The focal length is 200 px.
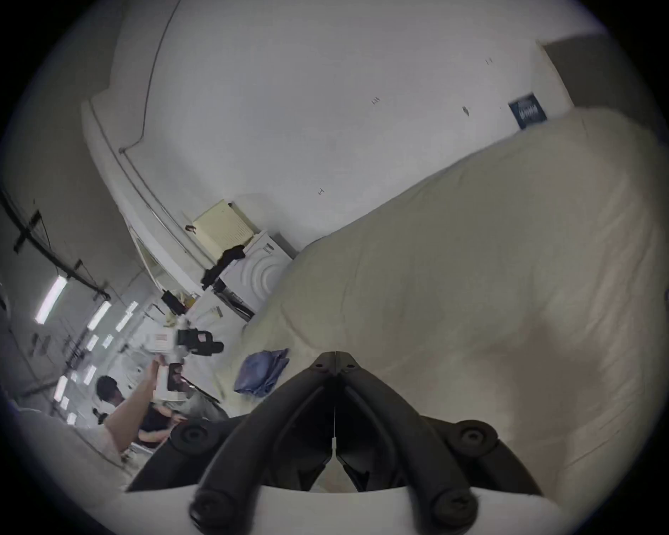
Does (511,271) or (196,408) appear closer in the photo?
(511,271)

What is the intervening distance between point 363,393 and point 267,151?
1480 mm

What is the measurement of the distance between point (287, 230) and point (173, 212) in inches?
60.17

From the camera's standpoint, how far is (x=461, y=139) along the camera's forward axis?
71.3 cm

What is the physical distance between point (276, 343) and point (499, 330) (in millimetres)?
684

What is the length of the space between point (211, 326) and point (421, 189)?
4.618 feet

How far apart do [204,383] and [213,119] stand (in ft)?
6.163

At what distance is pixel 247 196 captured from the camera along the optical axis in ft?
5.116

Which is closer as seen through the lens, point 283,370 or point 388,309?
point 388,309

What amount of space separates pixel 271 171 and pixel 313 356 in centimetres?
129.0

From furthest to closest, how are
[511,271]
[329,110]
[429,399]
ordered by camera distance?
[329,110], [511,271], [429,399]

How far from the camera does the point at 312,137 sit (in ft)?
3.345

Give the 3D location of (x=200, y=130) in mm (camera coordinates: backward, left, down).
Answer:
(-1211, 1155, -1176)

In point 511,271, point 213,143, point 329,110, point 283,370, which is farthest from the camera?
point 213,143

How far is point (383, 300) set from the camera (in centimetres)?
46.2

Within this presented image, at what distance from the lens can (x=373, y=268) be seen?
599 mm

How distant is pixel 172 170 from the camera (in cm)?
169.7

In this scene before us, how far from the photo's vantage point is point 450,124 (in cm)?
69.1

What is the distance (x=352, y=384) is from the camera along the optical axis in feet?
0.243

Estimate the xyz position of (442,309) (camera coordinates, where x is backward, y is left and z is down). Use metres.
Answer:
(-0.321, -0.191, 0.075)

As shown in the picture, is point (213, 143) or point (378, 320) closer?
point (378, 320)

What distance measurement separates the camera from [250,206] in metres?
1.631

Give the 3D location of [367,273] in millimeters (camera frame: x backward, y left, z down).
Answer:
(-605, -101, 18)
